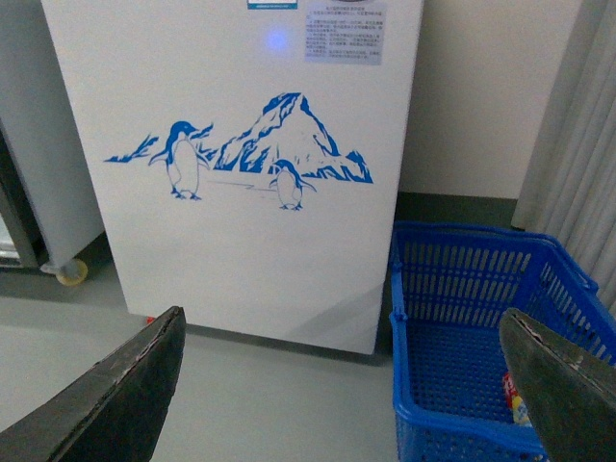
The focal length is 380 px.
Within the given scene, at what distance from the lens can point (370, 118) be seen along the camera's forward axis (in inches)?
20.18

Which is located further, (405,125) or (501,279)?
(501,279)

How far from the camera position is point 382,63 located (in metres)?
0.48

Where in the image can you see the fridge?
[241,241]

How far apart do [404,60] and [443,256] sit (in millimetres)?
435

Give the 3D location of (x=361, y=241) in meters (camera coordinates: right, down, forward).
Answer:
(0.084, 0.009, 0.609)

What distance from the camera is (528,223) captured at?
1016 millimetres

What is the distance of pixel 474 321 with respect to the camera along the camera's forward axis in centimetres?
84.2

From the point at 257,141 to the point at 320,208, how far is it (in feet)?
0.45

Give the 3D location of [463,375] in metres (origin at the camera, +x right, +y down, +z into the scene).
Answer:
(0.298, 0.270, 0.732)

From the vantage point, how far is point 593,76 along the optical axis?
72.9 cm

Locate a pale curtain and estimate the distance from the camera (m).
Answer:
[577, 115], 0.789 m

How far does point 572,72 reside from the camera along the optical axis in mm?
801

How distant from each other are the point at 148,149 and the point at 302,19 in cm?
30.2

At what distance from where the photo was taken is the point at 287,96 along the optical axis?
0.52m

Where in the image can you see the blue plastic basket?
(461, 239)

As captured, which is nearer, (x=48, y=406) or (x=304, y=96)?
(x=48, y=406)

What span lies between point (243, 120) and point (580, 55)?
0.72m

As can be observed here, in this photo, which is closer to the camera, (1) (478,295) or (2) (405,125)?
(2) (405,125)

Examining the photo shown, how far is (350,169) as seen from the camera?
21.74 inches
